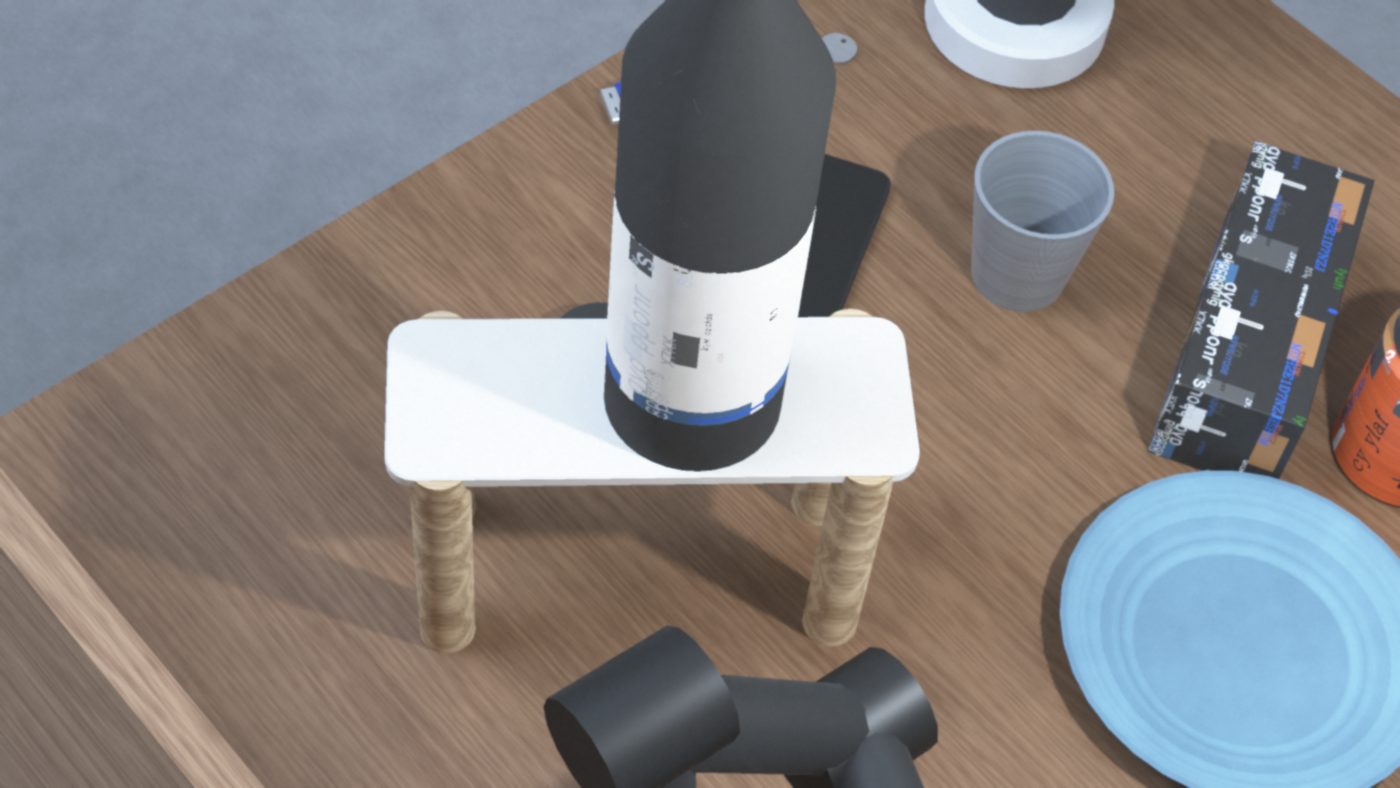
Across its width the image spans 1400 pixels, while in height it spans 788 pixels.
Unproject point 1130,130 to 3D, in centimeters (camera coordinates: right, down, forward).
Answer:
(27.6, -16.9, 145.9)

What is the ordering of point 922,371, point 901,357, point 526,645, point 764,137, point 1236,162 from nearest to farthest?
1. point 764,137
2. point 901,357
3. point 526,645
4. point 922,371
5. point 1236,162

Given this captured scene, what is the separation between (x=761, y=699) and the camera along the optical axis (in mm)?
939

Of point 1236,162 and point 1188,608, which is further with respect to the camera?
point 1236,162

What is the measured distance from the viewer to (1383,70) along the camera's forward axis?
267.5 cm

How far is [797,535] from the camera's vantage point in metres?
1.268

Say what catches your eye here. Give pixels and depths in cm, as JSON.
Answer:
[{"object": "box", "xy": [1263, 316], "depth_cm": 128.9}, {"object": "cup", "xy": [1037, 201], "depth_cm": 137.3}]

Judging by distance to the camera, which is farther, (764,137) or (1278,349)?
(1278,349)

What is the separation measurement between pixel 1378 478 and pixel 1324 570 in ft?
0.216

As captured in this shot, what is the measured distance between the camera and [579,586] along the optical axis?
124.0cm

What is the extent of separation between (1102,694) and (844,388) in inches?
8.97

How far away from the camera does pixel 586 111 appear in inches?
56.58

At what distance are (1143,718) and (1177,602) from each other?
8.2 centimetres

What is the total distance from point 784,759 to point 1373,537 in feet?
1.532

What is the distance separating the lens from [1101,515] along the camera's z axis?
126.2 centimetres

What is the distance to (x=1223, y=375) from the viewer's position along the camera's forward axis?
49.72 inches

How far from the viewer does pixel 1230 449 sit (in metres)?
1.285

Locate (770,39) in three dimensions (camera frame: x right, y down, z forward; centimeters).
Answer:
(2.7, -13.8, 88.4)
